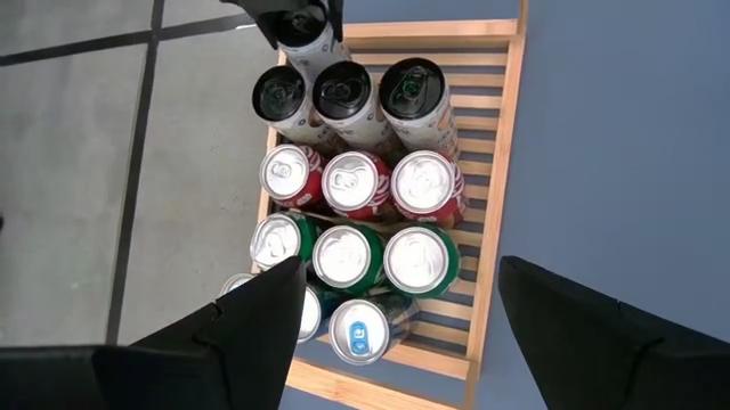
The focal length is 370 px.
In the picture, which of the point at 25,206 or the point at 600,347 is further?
the point at 25,206

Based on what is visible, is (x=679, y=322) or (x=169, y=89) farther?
(x=169, y=89)

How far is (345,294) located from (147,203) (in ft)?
4.794

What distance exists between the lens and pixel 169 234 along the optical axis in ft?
4.706

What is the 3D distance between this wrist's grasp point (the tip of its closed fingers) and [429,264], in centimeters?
19.3

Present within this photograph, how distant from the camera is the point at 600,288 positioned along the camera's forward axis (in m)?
0.361

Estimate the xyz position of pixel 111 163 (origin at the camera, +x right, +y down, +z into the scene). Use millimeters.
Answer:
(-1122, -200, 1599)

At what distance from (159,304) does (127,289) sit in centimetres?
18.0

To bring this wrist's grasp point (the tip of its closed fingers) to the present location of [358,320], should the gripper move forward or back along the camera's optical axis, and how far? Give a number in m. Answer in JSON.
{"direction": "forward", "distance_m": 0.182}

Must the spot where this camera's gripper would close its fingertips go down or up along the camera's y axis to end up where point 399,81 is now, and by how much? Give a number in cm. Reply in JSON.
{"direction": "up", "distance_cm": 12.3}

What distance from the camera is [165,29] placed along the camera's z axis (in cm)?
162.3

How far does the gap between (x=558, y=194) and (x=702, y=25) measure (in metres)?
0.222

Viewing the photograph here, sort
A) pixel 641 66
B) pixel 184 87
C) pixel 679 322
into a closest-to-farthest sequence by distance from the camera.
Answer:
pixel 679 322 → pixel 641 66 → pixel 184 87

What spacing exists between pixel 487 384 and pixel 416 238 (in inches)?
7.52

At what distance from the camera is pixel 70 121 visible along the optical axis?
173.1cm

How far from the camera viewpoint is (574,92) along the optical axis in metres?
0.403

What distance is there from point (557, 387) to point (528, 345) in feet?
0.040

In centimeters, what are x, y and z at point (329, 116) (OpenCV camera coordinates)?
(-3.3, -7.9, 31.7)

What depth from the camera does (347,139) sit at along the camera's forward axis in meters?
0.344

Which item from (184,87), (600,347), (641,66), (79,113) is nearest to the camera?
(600,347)

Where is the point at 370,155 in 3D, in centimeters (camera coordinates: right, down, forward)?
(0.2, -4.9, 33.6)

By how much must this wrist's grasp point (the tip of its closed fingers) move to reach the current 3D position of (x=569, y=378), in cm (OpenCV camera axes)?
(3.1, 1.6, -3.4)

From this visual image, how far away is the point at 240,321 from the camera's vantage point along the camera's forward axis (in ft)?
0.219

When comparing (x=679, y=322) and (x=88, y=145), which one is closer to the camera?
(x=679, y=322)

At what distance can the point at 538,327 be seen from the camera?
0.281 ft

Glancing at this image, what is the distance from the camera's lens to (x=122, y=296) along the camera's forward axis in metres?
1.457

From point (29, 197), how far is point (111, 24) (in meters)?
0.911
